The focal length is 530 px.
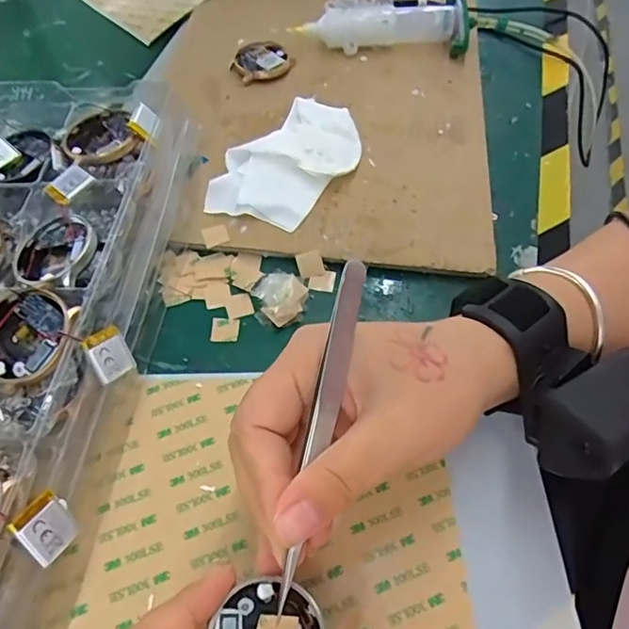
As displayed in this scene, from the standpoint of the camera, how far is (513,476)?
0.841 feet

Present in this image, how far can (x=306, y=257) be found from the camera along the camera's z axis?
32.5cm

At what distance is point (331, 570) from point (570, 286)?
172mm

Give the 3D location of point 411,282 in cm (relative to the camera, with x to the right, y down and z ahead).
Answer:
(5.9, -1.9, 32.6)

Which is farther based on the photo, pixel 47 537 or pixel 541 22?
pixel 541 22

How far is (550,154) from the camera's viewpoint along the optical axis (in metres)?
0.39

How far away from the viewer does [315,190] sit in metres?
0.35

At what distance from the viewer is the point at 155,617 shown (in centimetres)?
17.1

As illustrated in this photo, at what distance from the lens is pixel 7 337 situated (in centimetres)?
24.4

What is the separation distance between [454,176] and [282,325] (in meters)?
0.16

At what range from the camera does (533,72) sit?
1.465 feet

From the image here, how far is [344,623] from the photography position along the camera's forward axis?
0.22 metres

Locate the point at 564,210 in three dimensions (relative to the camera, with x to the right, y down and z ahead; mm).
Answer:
(168, -70, 356)

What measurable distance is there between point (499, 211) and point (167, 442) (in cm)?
25.5

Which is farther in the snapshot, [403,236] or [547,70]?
[547,70]

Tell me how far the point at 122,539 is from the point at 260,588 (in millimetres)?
83

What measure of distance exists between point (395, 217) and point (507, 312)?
0.435ft

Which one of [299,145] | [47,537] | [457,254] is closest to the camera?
[47,537]

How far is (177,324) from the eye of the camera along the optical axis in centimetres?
30.8

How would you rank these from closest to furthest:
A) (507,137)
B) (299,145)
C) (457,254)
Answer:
(457,254), (299,145), (507,137)

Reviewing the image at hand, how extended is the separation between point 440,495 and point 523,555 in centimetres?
4.3

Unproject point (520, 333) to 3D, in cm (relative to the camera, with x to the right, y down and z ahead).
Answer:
(8.6, 0.8, 22.1)
